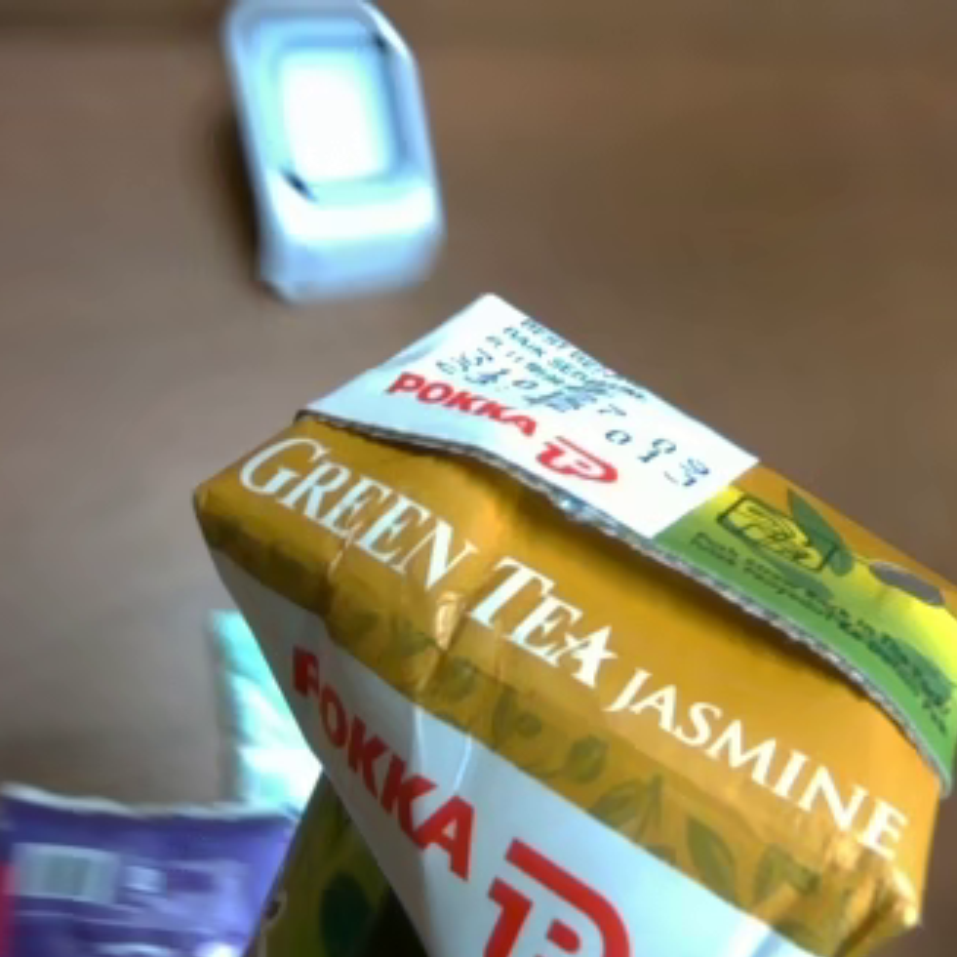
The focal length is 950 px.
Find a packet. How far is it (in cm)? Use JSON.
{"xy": [621, 668], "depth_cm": 7.2}
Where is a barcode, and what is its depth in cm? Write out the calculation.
Pixel: (62, 873)
Edge pixels: (17, 869), (116, 878)
Span in the image = sqrt((116 - 17)^2 + (878 - 869)^2) = 99 px
Actual span ≈ 3.7 cm
Distance = focal length * actual span / span in the image = 950 * 3.7 / 99 = 35.5 cm
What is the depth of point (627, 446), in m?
0.09
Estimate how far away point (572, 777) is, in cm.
6.8
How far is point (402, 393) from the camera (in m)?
0.09
